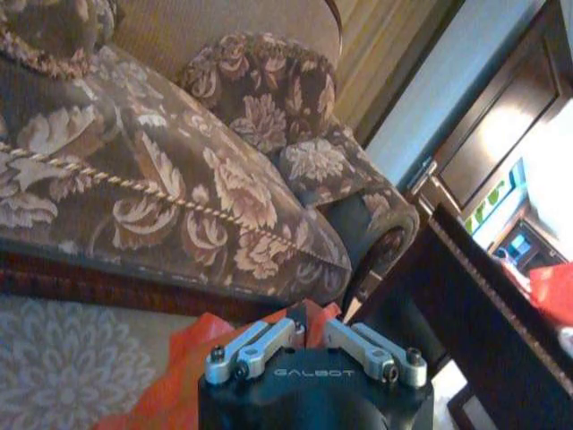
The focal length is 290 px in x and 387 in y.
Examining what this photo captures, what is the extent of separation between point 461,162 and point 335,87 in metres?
1.316

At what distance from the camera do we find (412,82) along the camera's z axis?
8.415 feet

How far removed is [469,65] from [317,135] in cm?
141.7

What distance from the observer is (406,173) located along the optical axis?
2474mm

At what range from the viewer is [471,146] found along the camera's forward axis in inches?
89.76

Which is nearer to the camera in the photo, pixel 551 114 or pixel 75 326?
pixel 75 326

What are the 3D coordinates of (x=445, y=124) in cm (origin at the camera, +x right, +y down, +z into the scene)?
(120.1, -54.2, 224.4)

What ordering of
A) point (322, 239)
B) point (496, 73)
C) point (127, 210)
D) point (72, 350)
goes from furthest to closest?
point (496, 73)
point (322, 239)
point (72, 350)
point (127, 210)

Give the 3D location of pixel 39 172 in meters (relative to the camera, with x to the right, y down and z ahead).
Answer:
(-0.449, -0.062, 0.519)

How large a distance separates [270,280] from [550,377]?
27.43 inches

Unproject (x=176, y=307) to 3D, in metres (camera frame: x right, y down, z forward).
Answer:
(-0.372, 0.220, 0.954)

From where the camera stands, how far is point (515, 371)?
0.537 metres

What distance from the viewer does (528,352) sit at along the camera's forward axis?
530 millimetres

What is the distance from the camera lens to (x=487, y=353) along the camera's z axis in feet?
1.866

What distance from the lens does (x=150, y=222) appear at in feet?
2.196

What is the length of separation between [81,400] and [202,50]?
1.038 metres

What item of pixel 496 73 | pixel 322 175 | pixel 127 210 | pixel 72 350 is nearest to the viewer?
pixel 127 210

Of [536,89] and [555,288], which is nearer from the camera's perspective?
[555,288]

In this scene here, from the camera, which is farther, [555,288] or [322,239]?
[322,239]

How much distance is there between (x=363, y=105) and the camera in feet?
10.046

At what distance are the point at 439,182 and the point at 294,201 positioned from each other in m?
1.635

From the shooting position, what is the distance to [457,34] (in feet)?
7.571

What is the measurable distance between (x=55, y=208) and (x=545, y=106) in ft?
10.628
